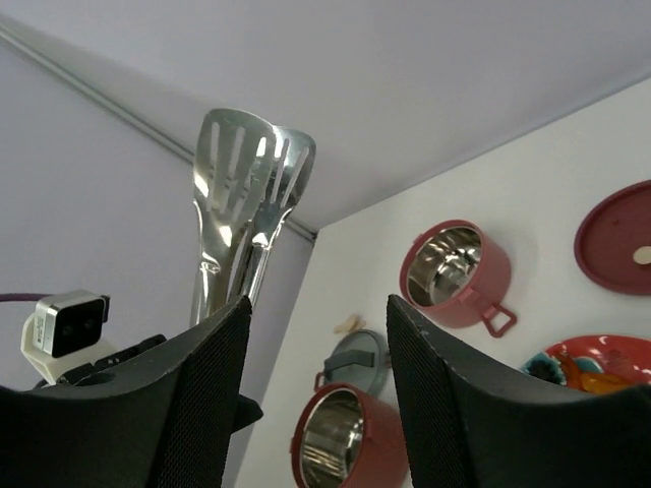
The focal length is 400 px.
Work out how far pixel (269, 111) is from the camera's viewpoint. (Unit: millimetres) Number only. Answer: 798
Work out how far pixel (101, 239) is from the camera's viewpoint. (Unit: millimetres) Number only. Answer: 809
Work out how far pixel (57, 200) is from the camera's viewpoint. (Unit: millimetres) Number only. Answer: 778
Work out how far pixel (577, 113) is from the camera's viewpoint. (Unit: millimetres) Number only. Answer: 594
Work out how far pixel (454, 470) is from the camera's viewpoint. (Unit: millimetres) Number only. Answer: 74
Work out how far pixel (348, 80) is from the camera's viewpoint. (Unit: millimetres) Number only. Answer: 688
